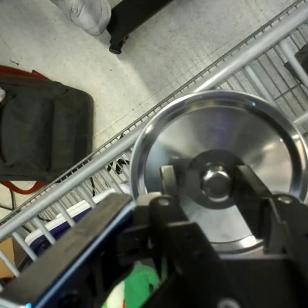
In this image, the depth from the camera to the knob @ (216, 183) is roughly 17.7 centimetres.
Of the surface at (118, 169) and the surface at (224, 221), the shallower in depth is the surface at (224, 221).
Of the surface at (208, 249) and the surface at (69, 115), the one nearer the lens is the surface at (208, 249).
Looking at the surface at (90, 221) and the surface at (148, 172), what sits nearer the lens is the surface at (90, 221).
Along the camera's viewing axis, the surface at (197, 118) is 18.5 centimetres out.
